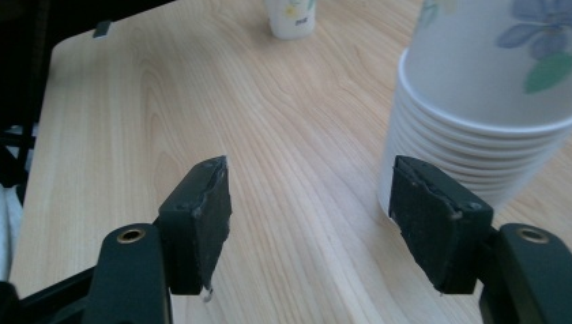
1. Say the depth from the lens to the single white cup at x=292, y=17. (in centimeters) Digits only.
32.5
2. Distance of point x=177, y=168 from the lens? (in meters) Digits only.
0.254
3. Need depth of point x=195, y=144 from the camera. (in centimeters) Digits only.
26.8
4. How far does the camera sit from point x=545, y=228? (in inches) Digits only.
7.0
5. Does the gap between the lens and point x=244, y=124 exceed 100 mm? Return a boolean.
True
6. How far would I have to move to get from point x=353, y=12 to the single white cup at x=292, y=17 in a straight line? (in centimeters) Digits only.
9.1
